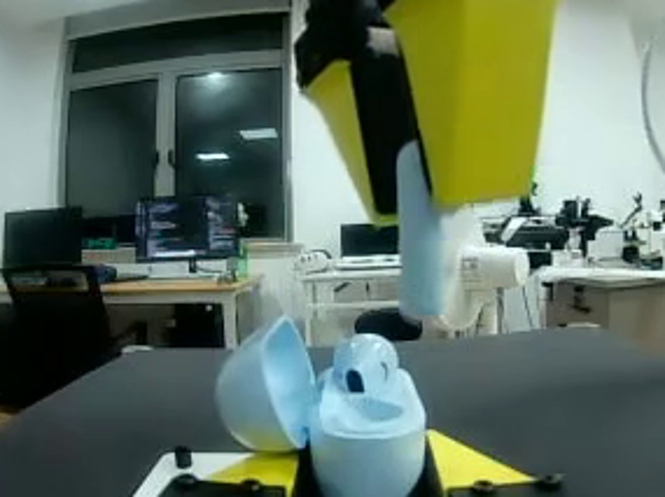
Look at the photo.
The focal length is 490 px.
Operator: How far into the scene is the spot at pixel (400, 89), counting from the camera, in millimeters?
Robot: Seen from the camera, the spot at pixel (400, 89) lies at a depth of 96 mm.
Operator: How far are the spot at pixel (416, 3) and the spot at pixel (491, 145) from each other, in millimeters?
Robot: The direct distance between the spot at pixel (416, 3) and the spot at pixel (491, 145) works out to 25 mm.
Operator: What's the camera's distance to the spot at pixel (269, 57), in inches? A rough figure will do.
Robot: The estimated depth of the spot at pixel (269, 57) from the camera is 110 in.
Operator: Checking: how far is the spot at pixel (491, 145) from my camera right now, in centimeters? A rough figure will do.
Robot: The range from the camera to the spot at pixel (491, 145) is 7 cm.
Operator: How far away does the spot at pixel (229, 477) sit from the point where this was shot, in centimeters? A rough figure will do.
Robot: Seen from the camera, the spot at pixel (229, 477) lies at a depth of 8 cm.
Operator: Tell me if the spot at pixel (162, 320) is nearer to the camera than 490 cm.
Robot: yes
